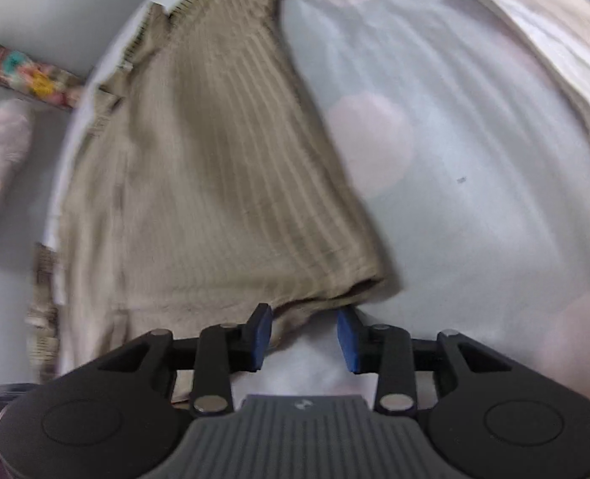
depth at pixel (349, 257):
165 mm
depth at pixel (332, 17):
221 mm
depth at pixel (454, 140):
147 mm
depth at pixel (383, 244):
162 mm
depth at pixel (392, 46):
180 mm
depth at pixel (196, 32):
374 mm
